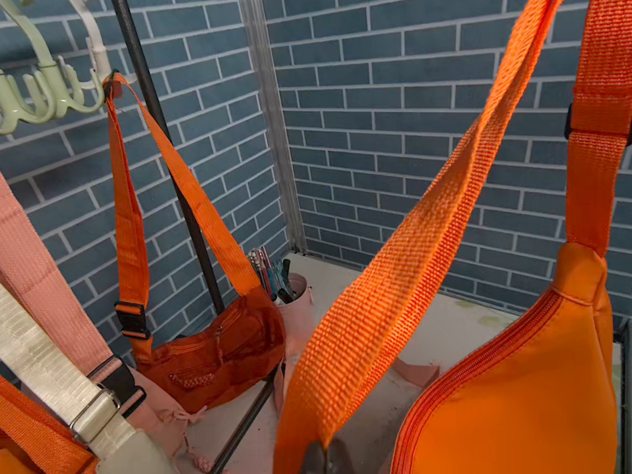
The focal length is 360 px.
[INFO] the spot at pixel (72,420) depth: 28.2 cm
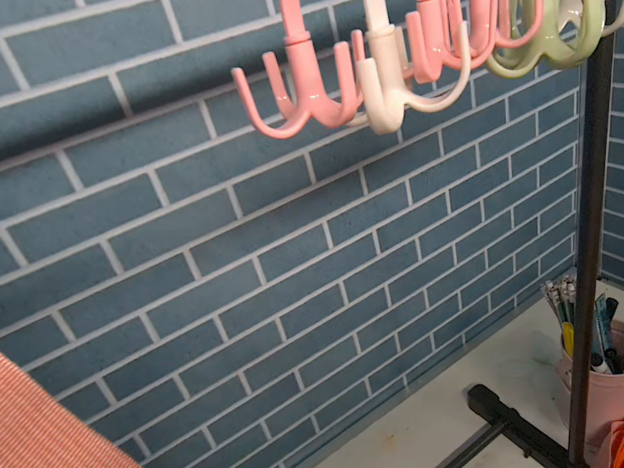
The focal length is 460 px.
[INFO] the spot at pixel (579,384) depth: 42.6 cm
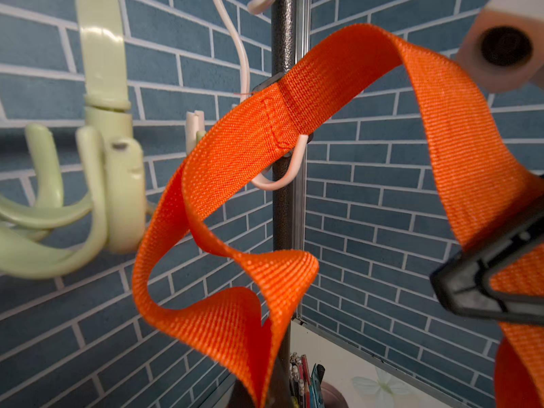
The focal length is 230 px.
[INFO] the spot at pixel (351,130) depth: 49.8 cm
